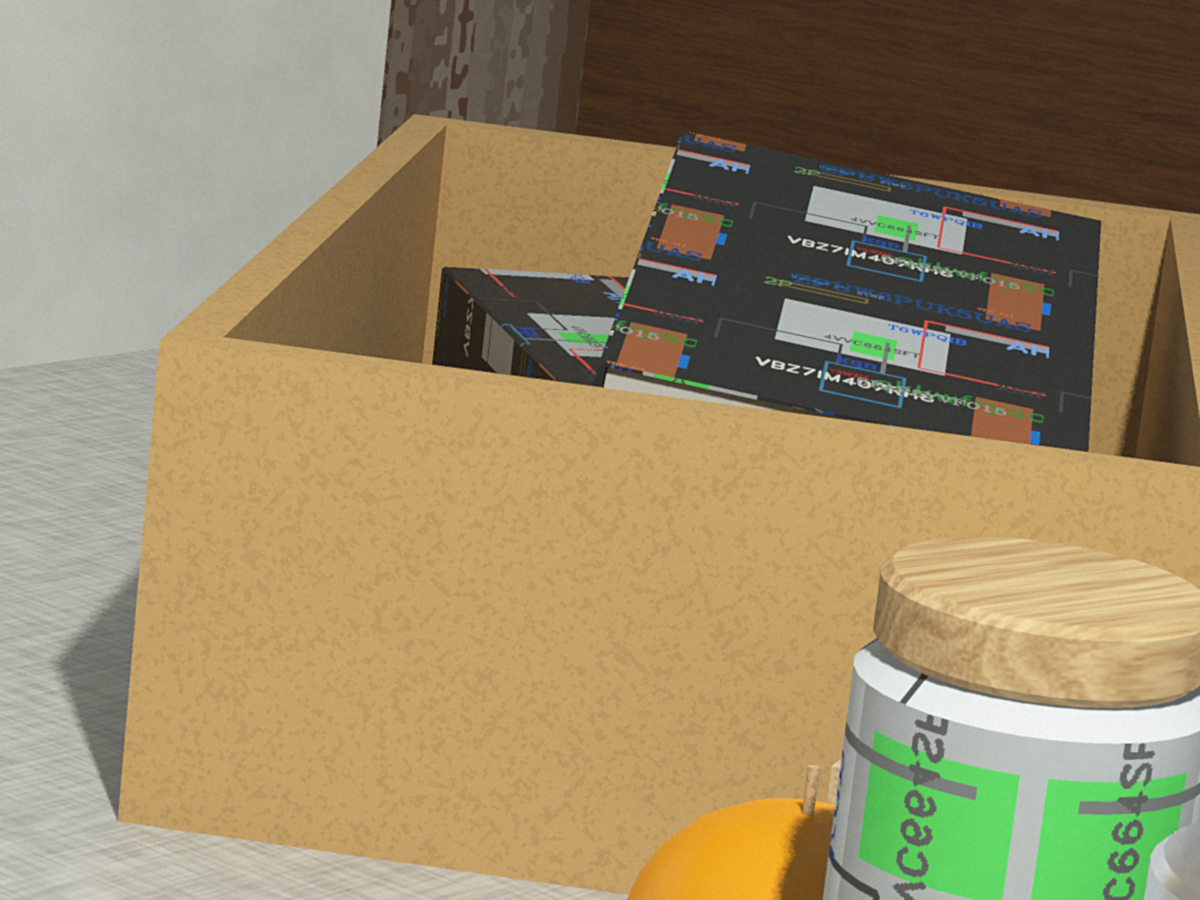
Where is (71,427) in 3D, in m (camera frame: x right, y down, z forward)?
(-0.178, -0.008, 1.349)

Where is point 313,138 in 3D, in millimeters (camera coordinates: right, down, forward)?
(-108, -118, 1518)

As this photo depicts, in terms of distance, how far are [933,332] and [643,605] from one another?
17.4 cm

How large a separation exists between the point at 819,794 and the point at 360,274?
27.4 centimetres

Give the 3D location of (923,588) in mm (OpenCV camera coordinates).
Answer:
(58, 25, 722)

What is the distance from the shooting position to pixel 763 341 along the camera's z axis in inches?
41.65

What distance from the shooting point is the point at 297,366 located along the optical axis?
37.13 inches

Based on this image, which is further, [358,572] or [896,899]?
[358,572]

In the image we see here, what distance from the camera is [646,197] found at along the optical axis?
1298mm

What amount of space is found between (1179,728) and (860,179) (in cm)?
48.2

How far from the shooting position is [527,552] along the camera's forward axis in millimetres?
947

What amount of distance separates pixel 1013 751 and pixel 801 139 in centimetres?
395.7

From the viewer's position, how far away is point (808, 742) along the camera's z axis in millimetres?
949

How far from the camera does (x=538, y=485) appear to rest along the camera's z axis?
94.3cm

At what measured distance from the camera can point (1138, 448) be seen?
1.29 meters

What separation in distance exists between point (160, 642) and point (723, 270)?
21.7cm

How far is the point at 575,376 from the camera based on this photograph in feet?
3.60

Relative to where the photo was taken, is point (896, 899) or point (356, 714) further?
point (356, 714)

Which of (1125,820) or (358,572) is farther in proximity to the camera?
(358,572)

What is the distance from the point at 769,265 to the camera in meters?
1.11

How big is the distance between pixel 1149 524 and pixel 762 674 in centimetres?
9.7
